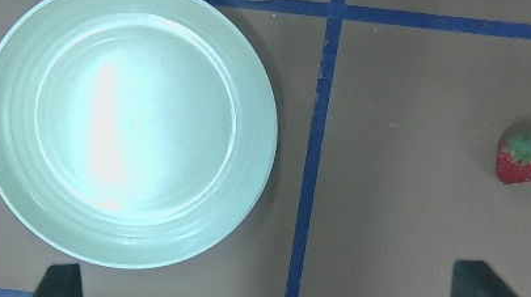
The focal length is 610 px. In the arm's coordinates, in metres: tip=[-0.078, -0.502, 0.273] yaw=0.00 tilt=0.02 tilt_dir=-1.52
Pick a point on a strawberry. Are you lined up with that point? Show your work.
Strawberry: pixel (523, 152)
Going straight down, the gripper lands at: (247, 100)
Error right in the picture: about 0.181 m
Error up in the picture: about -0.035 m
Picture right, in the arm's axes = (cos(yaw), sin(yaw)) = (cos(0.00), sin(0.00)) = (1.000, 0.000)
Picture up, in the arm's axes = (-sin(yaw), cos(yaw)) = (0.000, 1.000)
Move = error right * picture right + error up * picture up = 0.181 * (1.000, 0.000) + (-0.035) * (0.000, 1.000) = (0.181, -0.035) m
Target = tip + move = (-0.078, -0.502) + (0.181, -0.035) = (0.103, -0.537) m
Length of the move = sqrt(0.181^2 + (-0.035)^2) = 0.184 m
Lined up (within 0.02 m)? 0.184 >= 0.02, so no
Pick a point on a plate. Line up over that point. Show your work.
Plate: pixel (127, 119)
Going straight down, the gripper lands at: (247, 100)
Error right in the picture: about -0.082 m
Error up in the picture: about -0.014 m
Picture right, in the arm's axes = (cos(yaw), sin(yaw)) = (cos(0.00), sin(0.00)) = (1.000, 0.000)
Picture up, in the arm's axes = (-sin(yaw), cos(yaw)) = (0.000, 1.000)
Move = error right * picture right + error up * picture up = -0.082 * (1.000, 0.000) + (-0.014) * (0.000, 1.000) = (-0.082, -0.014) m
Target = tip + move = (-0.078, -0.502) + (-0.082, -0.014) = (-0.160, -0.516) m
Length of the move = sqrt((-0.082)^2 + (-0.014)^2) = 0.083 m
Lined up already (within 0.02 m)? 0.083 >= 0.02, so no
